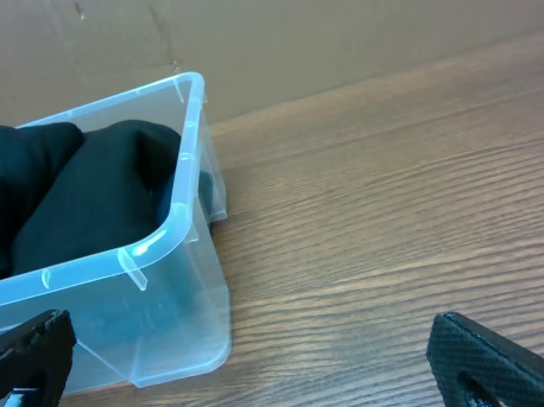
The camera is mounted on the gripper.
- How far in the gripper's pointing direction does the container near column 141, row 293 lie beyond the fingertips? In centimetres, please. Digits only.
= 9.2
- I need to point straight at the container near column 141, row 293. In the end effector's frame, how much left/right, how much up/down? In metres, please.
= left by 0.059 and down by 0.063
